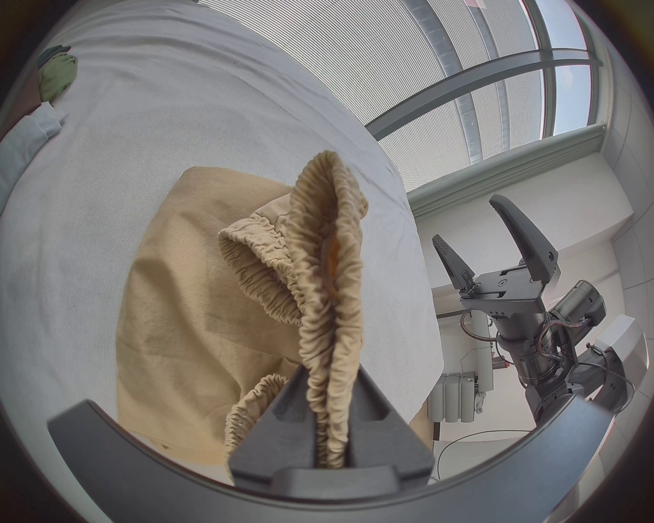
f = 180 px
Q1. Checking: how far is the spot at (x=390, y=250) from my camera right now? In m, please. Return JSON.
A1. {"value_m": 0.521}

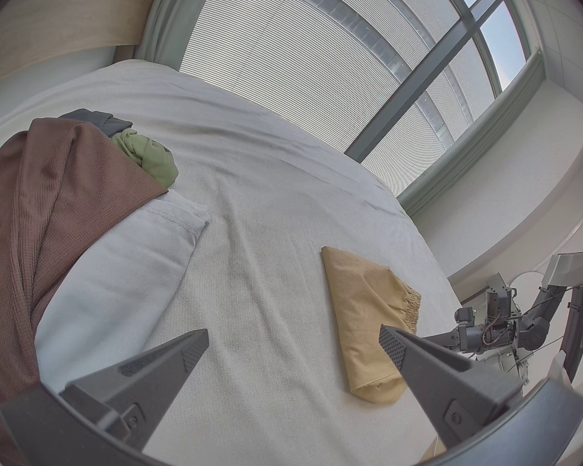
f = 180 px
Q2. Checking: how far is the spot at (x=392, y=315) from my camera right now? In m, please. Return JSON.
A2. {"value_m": 0.261}

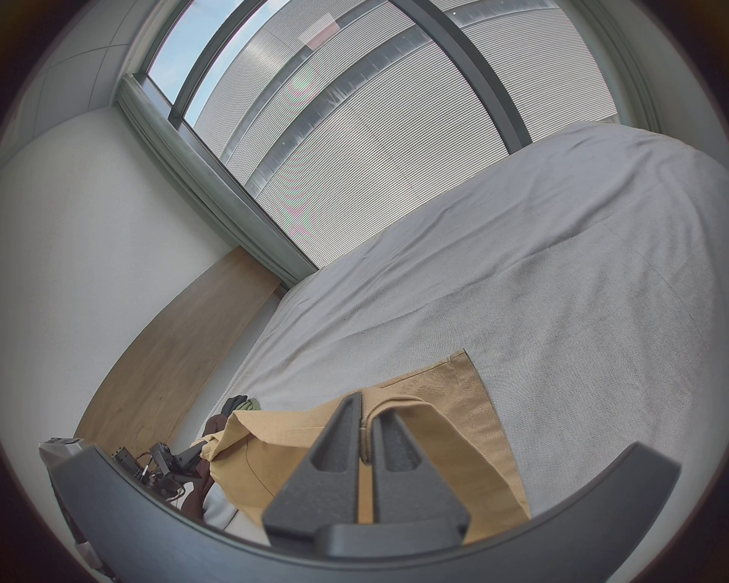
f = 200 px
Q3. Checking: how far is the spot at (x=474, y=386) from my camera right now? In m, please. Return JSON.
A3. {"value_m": 0.185}

